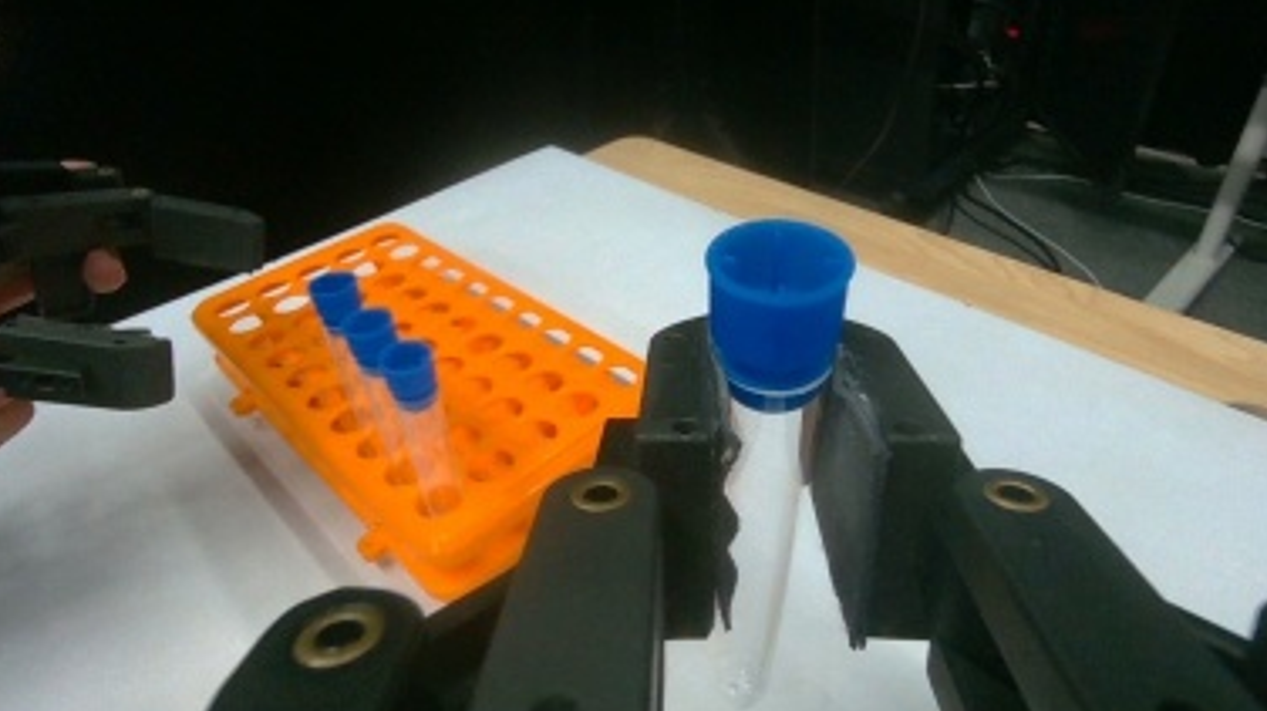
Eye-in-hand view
Okay, and how long is the blue cap at (776, 261)? [centimeters] Reply in plain English.
Along its longest axis, the blue cap at (776, 261) measures 2 cm.

What's the range from the camera to the orange tube rack at (537, 379)? [centimeters] Reply in plain English.
The distance between the lens and the orange tube rack at (537, 379) is 33 cm.

